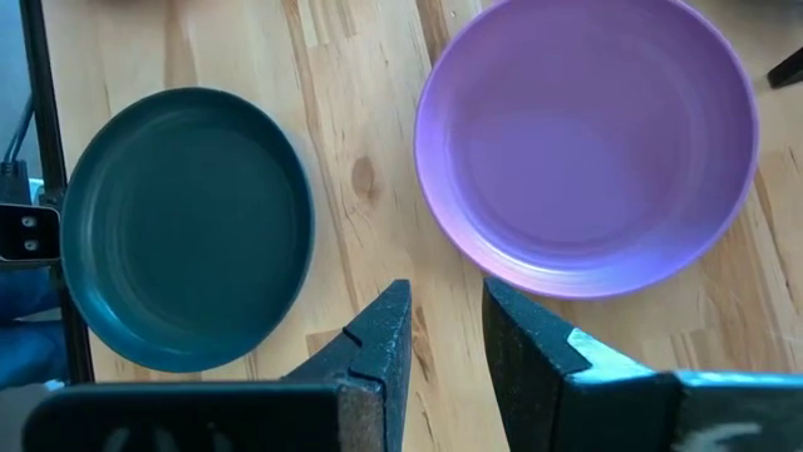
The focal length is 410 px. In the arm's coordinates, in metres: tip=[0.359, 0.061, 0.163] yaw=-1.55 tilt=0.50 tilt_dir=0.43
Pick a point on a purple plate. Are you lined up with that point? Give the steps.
Purple plate: at (586, 124)
Going straight down, the gripper lands at: (479, 279)
Gap right in the image ≈ 0.072 m
Gap up in the image ≈ 0.103 m
Image right, in the arm's axes = (cos(yaw), sin(yaw)) = (cos(-1.55), sin(-1.55)) = (0.021, -1.000)
Image up, in the arm's axes = (-sin(yaw), cos(yaw)) = (1.000, 0.021)
Move = gap right * image right + gap up * image up = 0.072 * (0.021, -1.000) + 0.103 * (1.000, 0.021) = (0.105, -0.070) m
Target = tip + move = (0.359, 0.061) + (0.105, -0.070) = (0.464, -0.009) m
Distance to move = sqrt(0.105^2 + (-0.070)^2) = 0.126 m
Lined up (within 0.02 m)? 0.126 >= 0.02, so no
